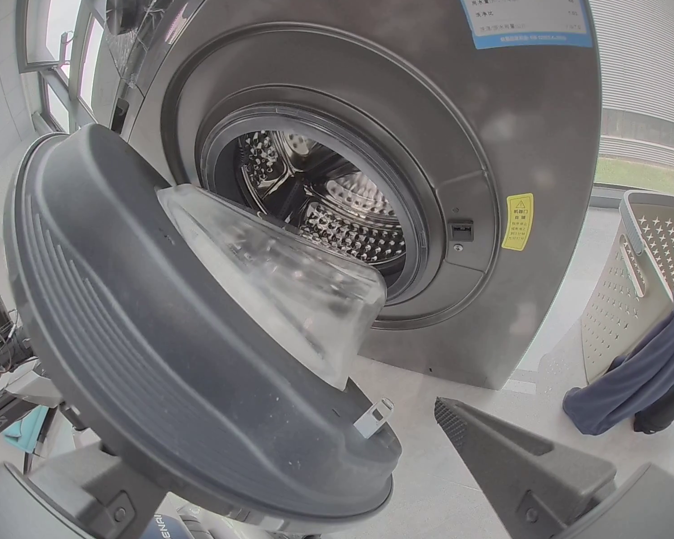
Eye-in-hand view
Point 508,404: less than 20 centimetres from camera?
no

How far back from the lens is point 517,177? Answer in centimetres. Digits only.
12.9

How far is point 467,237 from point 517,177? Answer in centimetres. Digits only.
7.2

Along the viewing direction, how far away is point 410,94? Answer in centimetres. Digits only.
12.4

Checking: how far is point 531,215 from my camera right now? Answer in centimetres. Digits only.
14.2

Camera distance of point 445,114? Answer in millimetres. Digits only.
124

